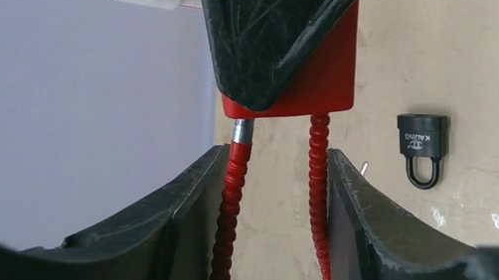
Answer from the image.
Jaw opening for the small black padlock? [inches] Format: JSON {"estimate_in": 2.1}
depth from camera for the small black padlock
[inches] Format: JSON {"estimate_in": 19.4}
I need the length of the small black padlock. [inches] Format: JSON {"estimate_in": 3.6}
